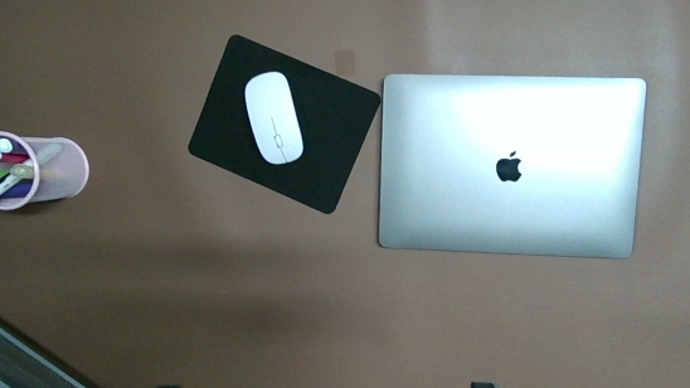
Estimate depth: the silver-grey laptop. (in mm) Number only.
=> 579
I need the width of the silver-grey laptop. (in mm) Number only.
=> 208
how big is the silver-grey laptop lengthwise
(in mm) Number only.
=> 300
